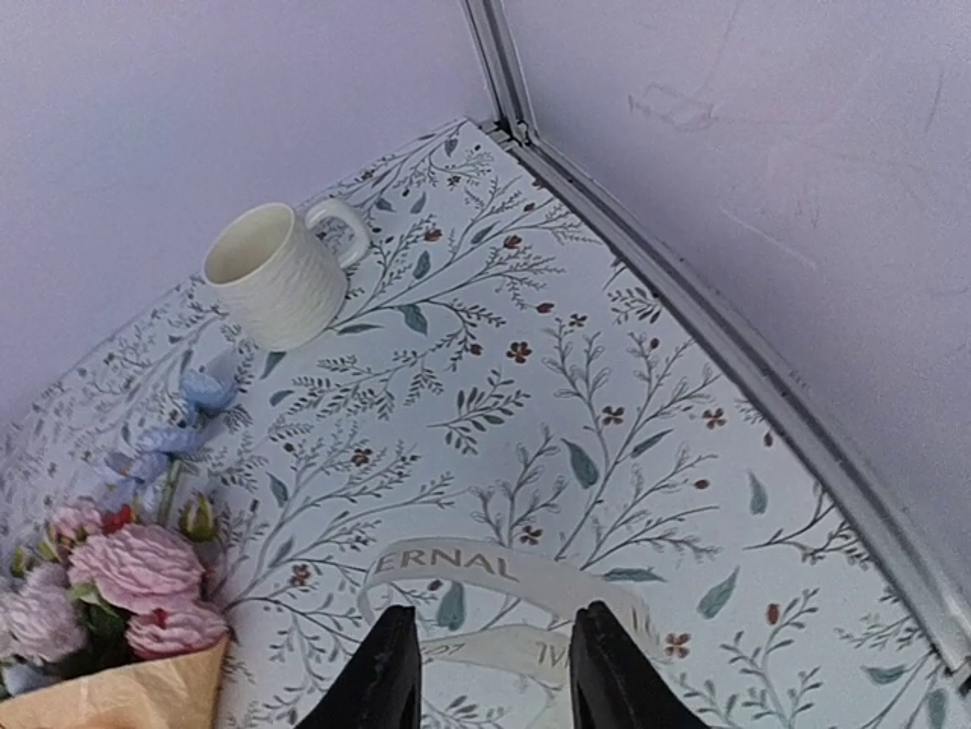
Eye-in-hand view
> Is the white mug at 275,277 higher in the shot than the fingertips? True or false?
true
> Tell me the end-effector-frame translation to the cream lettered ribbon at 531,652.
0.9 inches to the right / 6.2 inches down / 3.7 inches forward
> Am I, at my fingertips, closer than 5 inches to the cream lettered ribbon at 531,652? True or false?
false
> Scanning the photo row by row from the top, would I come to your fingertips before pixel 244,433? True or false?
false
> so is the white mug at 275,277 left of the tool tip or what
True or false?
true
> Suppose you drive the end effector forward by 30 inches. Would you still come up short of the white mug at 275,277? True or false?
false
